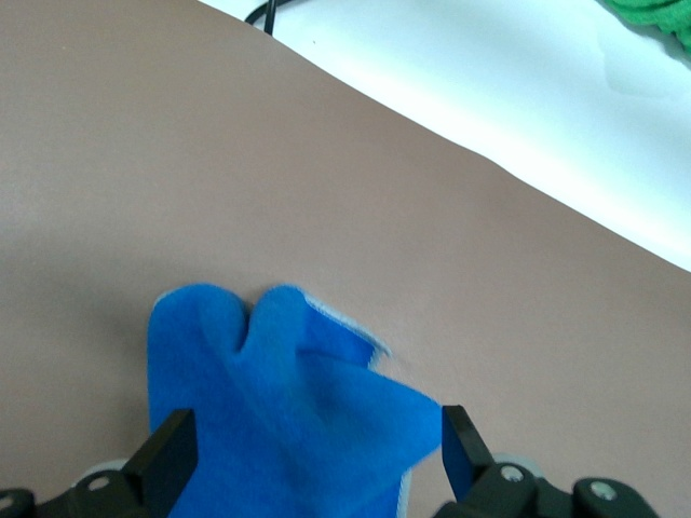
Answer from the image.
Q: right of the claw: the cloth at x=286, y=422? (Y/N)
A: N
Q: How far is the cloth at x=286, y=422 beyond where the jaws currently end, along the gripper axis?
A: Something like 0.9 centimeters.
